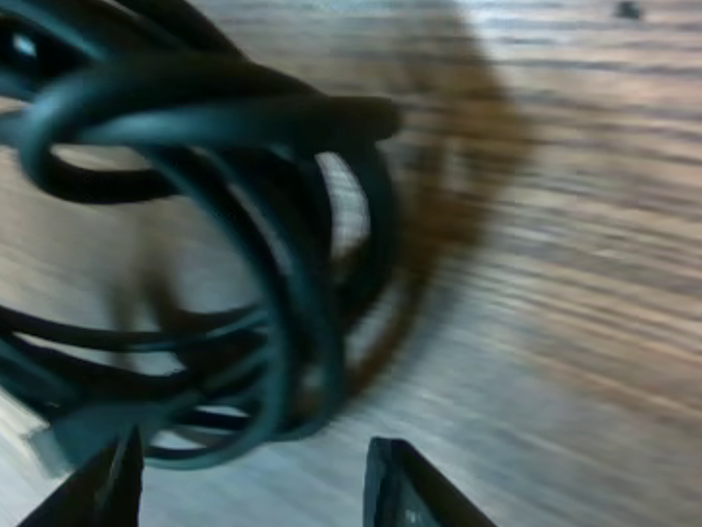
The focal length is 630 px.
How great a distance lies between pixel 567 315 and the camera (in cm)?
10.6

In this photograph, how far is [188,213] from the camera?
5.92 inches

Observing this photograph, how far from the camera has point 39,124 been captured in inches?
3.09

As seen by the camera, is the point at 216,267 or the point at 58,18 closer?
the point at 58,18

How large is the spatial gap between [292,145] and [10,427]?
226 mm

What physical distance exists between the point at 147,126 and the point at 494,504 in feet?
0.305

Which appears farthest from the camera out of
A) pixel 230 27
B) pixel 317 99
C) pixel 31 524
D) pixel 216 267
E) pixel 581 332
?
pixel 216 267

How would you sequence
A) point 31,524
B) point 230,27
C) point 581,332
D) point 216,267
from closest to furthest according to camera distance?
point 31,524 → point 581,332 → point 230,27 → point 216,267

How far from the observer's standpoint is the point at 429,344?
0.122 m

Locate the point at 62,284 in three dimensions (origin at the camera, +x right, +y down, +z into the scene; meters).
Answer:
(-0.094, 0.007, 0.194)

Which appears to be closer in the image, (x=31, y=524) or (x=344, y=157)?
(x=31, y=524)

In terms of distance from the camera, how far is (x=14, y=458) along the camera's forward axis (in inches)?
9.87

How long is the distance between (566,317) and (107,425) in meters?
0.109

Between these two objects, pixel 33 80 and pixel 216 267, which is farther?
pixel 216 267

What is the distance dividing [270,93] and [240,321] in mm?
71

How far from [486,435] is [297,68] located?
0.078 m

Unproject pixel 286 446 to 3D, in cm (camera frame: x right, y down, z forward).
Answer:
(-1.6, 4.4, 15.1)

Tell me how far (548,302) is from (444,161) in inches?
1.14

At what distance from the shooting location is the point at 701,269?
9.4 cm

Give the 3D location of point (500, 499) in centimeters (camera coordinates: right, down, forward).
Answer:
(2.7, 4.3, 12.1)

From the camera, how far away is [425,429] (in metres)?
0.127

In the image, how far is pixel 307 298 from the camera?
0.342 ft

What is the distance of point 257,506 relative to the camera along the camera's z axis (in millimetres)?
163
